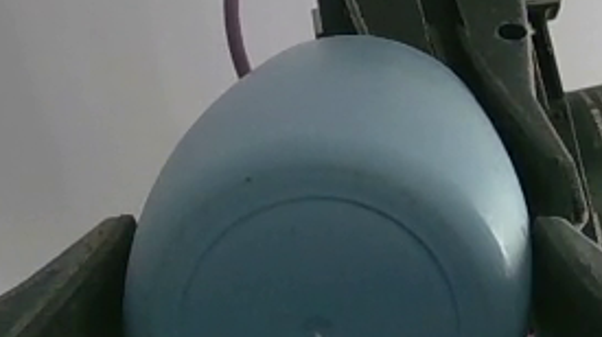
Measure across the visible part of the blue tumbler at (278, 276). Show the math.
Actual span ≈ 5.3 cm
Endpoints: (128, 276), (528, 276)
Span in the image = 528 − 128 = 400 px
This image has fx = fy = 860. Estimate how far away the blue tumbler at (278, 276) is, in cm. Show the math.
Depth = focal length × actual span / span in the image = 860 × 5.3 / 400 = 11.4 cm
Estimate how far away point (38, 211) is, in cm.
75.0
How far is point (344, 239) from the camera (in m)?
0.11
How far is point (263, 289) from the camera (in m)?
0.11
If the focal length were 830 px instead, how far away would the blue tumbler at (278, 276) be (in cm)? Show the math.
Depth = focal length × actual span / span in the image = 830 × 5.3 / 400 = 11.0 cm
